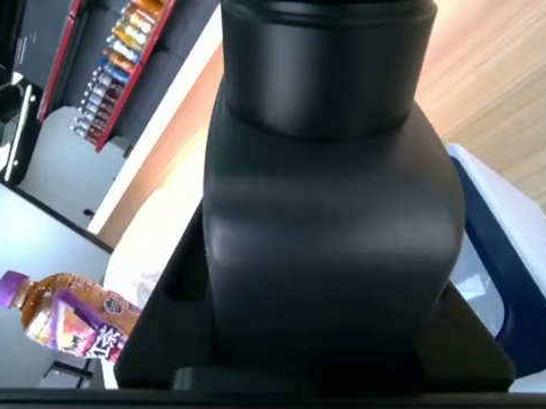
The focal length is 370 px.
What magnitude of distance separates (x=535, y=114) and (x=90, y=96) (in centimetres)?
228.3

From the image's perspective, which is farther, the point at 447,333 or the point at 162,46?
the point at 162,46

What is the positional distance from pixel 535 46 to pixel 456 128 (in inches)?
2.81

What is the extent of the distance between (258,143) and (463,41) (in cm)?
34.7

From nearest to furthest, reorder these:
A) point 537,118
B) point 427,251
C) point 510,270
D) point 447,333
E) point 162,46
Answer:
point 427,251, point 447,333, point 510,270, point 537,118, point 162,46

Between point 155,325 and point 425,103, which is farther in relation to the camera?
point 425,103

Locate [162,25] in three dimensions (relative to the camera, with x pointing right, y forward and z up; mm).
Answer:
(-557, 1870, 900)

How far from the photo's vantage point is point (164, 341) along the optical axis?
0.073 metres

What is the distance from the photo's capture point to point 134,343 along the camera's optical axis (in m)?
0.072

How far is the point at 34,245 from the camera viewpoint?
0.629 m

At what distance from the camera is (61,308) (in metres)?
0.330

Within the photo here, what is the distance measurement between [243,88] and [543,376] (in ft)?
0.401

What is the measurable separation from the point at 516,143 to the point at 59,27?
2387 millimetres

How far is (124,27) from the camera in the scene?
1892 millimetres

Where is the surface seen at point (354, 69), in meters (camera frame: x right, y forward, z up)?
(0.012, 0.054, 0.019)

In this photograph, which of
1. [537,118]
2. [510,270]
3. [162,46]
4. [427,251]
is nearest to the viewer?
[427,251]

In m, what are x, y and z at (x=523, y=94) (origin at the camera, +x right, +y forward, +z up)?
(0.165, 0.249, 0.072)

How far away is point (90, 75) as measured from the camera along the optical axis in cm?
211.9

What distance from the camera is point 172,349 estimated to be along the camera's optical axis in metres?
0.072

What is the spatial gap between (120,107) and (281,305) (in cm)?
230.1

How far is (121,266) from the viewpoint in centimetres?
45.6

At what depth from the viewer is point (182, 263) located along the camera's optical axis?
9.0cm
